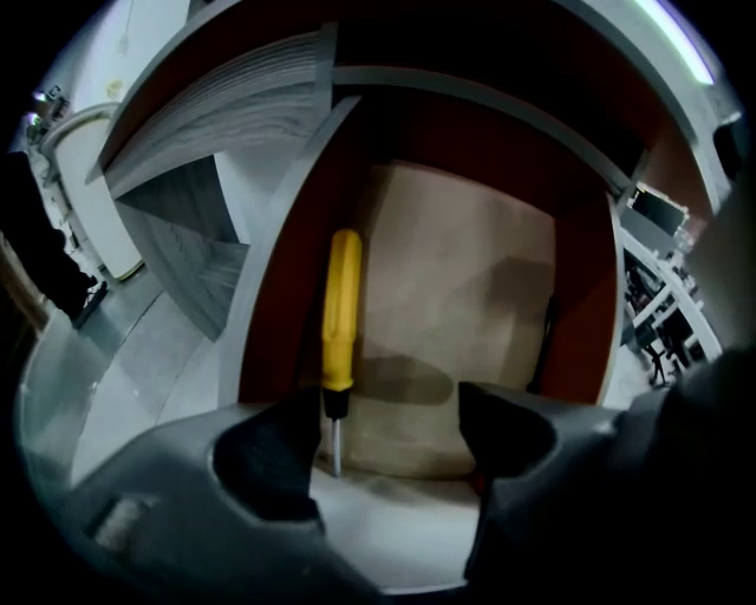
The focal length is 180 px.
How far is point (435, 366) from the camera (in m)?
0.11
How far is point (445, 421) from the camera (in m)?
0.11
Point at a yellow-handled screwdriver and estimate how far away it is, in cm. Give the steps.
Position in the image: (344, 306)
Edges: (322, 351), (352, 353)
Apparent size = sqrt((352 - 322)^2 + (353 - 351)^2) = 30 px
Physical size ≈ 1.8 cm
Distance = focal length * physical size / apparent size = 180 * 1.8 / 30 = 10.8 cm
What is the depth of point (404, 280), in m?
0.12
